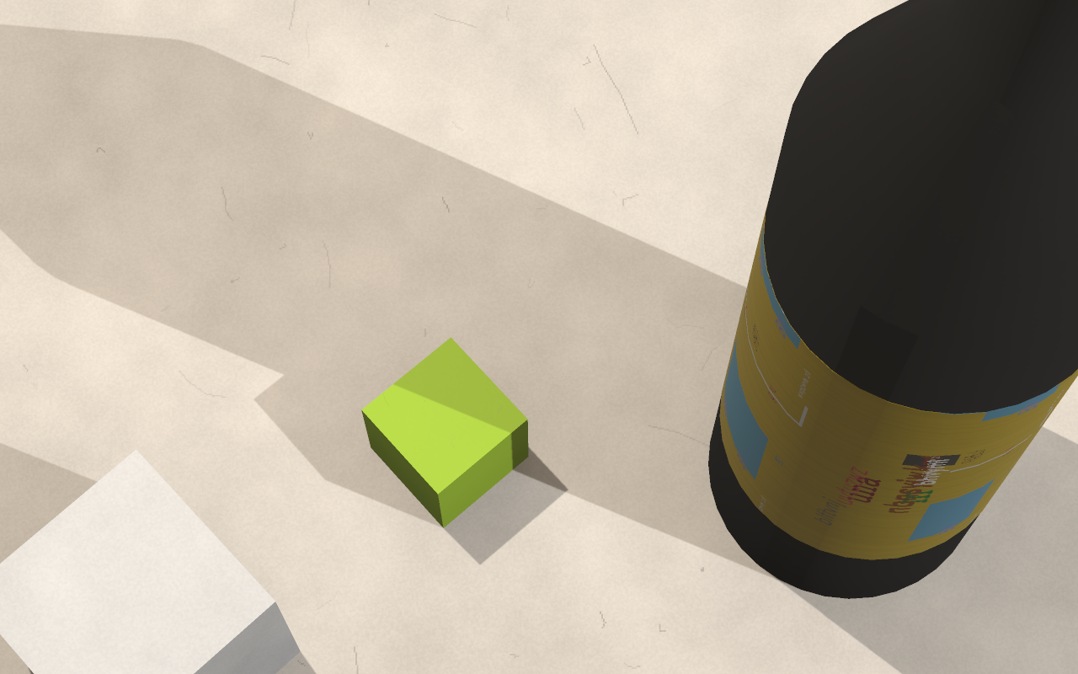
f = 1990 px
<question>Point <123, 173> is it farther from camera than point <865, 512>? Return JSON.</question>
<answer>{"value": true}</answer>
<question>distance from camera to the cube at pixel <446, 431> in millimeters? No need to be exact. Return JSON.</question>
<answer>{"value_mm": 528}</answer>
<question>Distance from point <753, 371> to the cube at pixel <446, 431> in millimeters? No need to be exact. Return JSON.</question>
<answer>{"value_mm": 105}</answer>
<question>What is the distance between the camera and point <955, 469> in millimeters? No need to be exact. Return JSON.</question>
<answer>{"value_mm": 440}</answer>
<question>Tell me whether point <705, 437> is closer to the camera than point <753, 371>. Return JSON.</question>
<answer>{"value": false}</answer>
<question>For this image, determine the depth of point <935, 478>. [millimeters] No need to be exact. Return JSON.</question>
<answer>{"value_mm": 445}</answer>
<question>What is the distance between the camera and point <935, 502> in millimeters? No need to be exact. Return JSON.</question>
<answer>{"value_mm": 463}</answer>
